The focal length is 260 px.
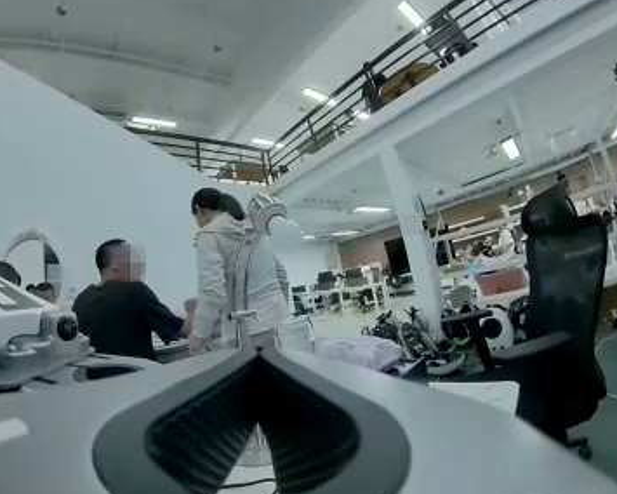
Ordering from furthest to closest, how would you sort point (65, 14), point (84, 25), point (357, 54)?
point (357, 54)
point (84, 25)
point (65, 14)

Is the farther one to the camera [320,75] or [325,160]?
[320,75]

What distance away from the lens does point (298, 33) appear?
155.29 inches

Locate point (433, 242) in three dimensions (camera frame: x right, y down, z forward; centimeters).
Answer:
(142.0, -3.1, 290.8)

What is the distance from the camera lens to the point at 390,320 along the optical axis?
2.710 m

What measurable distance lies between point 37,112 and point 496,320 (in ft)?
13.935

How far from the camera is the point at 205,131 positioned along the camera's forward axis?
699.2 cm

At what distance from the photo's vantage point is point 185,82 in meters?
5.082

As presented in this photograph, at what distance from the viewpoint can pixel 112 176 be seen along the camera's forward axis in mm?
1729

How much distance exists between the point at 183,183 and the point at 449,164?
4.313 metres

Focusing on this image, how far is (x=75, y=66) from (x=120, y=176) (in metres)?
4.849

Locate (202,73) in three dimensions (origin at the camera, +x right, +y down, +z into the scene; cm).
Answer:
(-235.2, -399.1, 494.3)

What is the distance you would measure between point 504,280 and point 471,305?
2.776 ft

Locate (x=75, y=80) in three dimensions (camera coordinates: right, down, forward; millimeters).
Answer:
(-5101, -3661, 3740)

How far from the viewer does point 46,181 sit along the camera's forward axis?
1.333 m

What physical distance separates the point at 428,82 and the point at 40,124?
12.354 feet

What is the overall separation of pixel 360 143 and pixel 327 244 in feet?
17.107

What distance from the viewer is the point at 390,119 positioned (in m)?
2.904

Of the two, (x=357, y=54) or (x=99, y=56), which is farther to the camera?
(x=357, y=54)

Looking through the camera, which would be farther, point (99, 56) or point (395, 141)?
point (99, 56)

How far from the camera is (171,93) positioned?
5255mm

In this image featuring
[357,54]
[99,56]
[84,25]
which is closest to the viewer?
[84,25]

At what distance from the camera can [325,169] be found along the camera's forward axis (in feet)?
12.499
